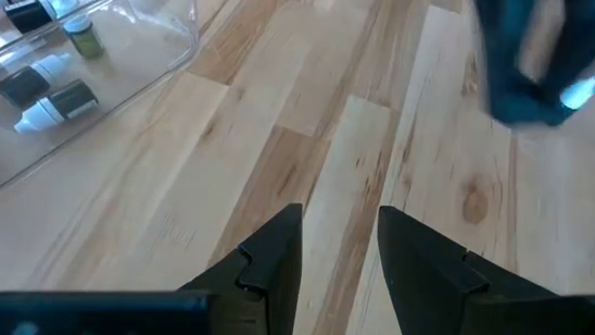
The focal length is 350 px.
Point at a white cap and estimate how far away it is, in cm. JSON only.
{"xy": [49, 66], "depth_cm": 25.7}
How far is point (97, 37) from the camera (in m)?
0.279
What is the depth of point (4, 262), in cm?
19.4
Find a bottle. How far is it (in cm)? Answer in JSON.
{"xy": [74, 100], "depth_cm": 24.1}
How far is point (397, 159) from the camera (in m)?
0.259
